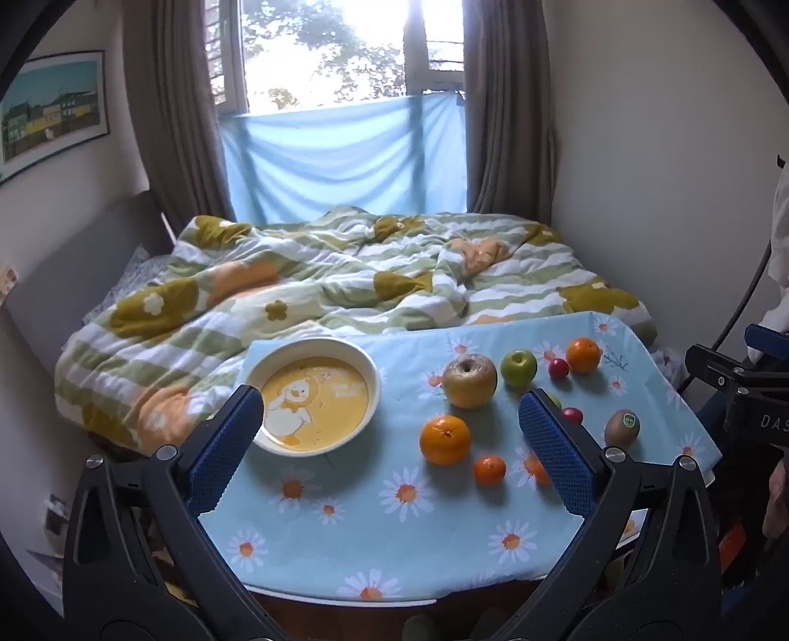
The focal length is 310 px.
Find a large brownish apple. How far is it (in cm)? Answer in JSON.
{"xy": [469, 379], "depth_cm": 34.6}
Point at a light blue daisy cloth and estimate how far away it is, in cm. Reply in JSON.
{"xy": [360, 521], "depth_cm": 26.3}
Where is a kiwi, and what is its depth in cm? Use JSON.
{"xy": [623, 428], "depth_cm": 27.5}
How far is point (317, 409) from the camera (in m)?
0.38
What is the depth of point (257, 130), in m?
1.30
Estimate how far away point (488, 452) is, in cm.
32.2
